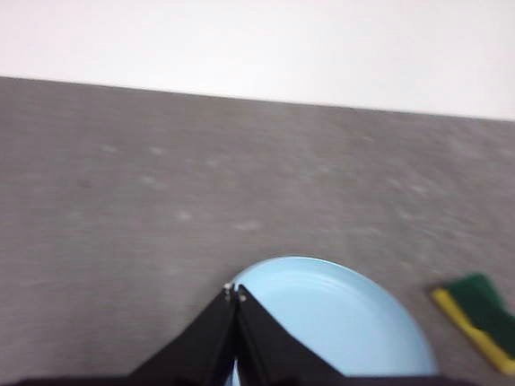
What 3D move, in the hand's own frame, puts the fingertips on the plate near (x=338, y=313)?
Right: 10.7 centimetres, then down: 16.9 centimetres, then forward: 24.3 centimetres.

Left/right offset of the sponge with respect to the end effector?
Right: 25.6 centimetres.

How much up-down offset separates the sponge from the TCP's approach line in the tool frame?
Down: 17.0 centimetres.

